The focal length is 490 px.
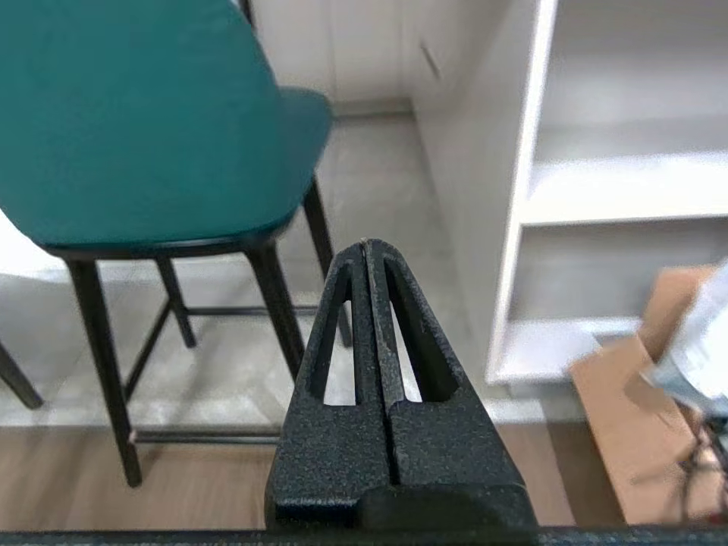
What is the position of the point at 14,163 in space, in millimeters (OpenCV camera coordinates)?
(-362, -114, 476)

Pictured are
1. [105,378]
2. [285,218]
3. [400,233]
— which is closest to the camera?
[285,218]

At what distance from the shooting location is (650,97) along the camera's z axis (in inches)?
37.90

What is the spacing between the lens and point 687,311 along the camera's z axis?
0.819 meters

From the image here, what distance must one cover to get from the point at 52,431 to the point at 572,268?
1218 millimetres

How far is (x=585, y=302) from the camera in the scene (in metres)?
1.077

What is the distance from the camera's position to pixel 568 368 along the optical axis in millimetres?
924

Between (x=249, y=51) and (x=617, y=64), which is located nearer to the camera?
(x=249, y=51)

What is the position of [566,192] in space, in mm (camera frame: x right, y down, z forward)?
(302, -121, 764)

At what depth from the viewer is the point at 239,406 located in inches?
40.93

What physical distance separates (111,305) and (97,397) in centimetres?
34.8

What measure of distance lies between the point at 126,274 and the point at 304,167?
3.635 feet

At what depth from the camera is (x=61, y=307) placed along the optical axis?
1347mm

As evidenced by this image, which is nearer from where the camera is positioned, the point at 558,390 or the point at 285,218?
the point at 285,218

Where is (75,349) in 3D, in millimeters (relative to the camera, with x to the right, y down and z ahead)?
(-748, 199, 1202)

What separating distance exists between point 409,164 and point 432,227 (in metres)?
0.493

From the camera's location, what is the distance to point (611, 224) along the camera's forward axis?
1153 mm

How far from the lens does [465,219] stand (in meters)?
1.095

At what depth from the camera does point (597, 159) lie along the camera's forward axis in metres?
0.851

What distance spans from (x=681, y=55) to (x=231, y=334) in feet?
3.629

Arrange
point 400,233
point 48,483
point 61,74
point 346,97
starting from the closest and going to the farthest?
1. point 61,74
2. point 48,483
3. point 400,233
4. point 346,97

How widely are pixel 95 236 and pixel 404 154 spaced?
1.656 m

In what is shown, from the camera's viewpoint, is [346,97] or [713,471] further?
[346,97]
